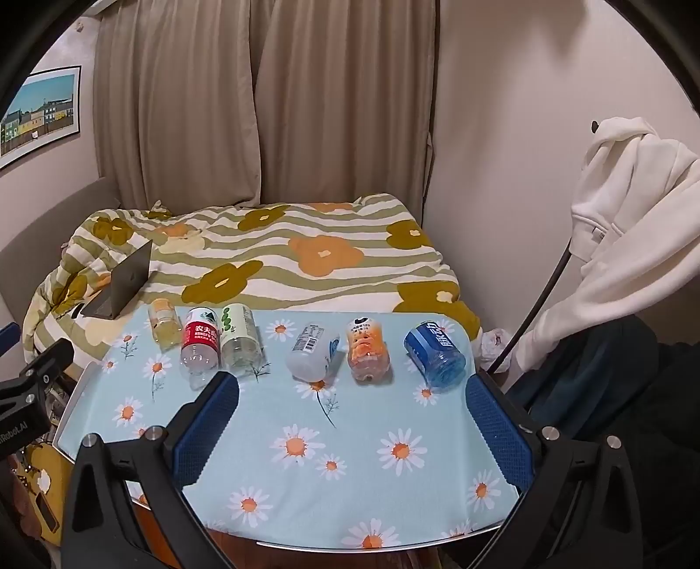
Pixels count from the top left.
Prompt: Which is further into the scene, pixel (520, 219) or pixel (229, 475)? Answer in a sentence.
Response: Pixel (520, 219) is further away.

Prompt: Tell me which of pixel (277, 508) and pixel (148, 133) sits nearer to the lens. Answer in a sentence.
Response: Pixel (277, 508) is closest.

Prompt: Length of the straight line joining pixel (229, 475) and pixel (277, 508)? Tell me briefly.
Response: Somewhere around 7.5 cm.

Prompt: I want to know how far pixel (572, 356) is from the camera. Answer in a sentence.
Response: It's 22.5 cm away.

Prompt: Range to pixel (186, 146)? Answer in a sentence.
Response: It's 120.2 cm away.

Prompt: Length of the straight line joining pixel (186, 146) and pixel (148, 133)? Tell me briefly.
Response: approx 34.6 cm

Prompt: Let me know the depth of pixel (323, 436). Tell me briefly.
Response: Roughly 32.0 cm from the viewpoint.

